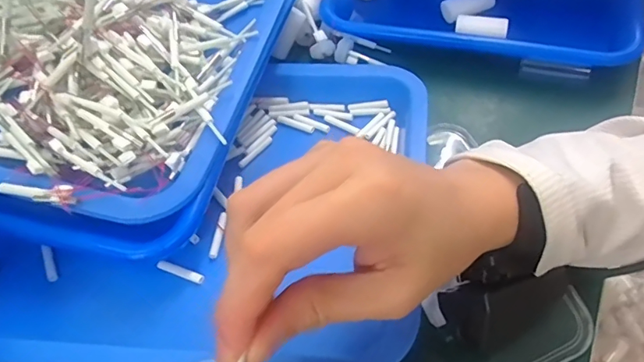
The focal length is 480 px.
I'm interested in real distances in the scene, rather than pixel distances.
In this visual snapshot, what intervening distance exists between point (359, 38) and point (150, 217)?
0.707ft

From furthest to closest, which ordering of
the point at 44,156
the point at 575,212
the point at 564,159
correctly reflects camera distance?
the point at 44,156
the point at 564,159
the point at 575,212

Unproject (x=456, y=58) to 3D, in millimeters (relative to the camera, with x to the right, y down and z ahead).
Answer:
(108, -98, 375)

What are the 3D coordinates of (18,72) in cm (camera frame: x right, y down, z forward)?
(-18.6, -6.8, 32.1)

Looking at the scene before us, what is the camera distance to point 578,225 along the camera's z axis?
0.206 m

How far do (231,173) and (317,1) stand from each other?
16.5cm

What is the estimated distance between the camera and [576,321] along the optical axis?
0.871ft

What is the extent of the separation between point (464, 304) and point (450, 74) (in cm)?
20.7

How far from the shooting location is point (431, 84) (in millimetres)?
373

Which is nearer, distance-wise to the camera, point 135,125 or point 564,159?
point 564,159

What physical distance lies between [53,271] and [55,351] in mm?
68

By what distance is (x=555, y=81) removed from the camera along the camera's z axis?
345 mm

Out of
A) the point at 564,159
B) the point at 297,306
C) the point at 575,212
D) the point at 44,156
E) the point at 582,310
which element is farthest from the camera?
the point at 44,156

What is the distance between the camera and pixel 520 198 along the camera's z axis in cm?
20.5

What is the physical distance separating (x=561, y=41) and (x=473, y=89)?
0.236 ft

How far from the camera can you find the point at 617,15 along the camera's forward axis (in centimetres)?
34.8

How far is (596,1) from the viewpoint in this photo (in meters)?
0.366

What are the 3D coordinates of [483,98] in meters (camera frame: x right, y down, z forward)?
(0.125, -0.063, 0.358)

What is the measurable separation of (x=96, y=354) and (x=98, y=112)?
0.132m

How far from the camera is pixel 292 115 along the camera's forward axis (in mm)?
361

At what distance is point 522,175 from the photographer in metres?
0.204

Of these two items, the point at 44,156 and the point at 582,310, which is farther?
the point at 44,156

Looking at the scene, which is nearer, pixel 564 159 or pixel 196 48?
pixel 564 159
